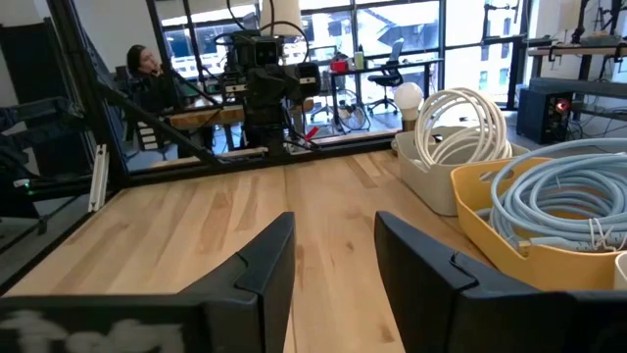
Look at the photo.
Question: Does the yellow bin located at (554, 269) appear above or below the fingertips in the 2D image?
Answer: below

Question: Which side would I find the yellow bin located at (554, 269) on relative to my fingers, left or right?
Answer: right

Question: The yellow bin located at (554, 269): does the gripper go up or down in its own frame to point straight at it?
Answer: down

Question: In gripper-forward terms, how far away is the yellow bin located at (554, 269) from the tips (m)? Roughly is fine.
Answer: 0.12

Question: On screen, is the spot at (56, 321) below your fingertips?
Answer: yes

